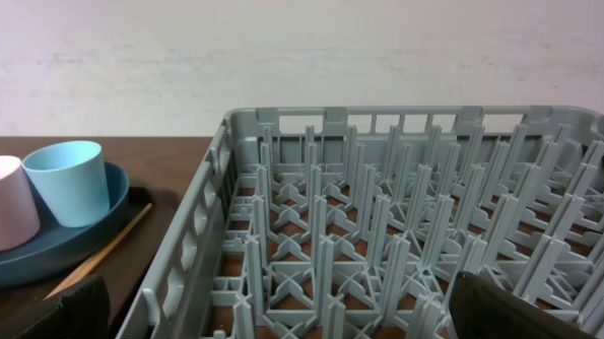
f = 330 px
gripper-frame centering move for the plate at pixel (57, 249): 21 centimeters to the left, then 11 centimeters down
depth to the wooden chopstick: 32 centimeters
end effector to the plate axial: 17 centimeters
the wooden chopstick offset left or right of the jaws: 20 centimeters to the left
